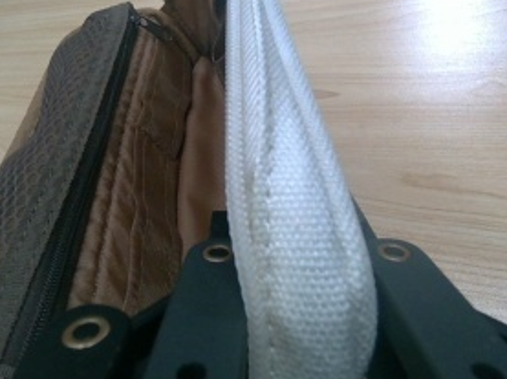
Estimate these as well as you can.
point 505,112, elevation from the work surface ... 0 mm
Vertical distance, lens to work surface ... 143 mm
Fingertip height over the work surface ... 53 mm
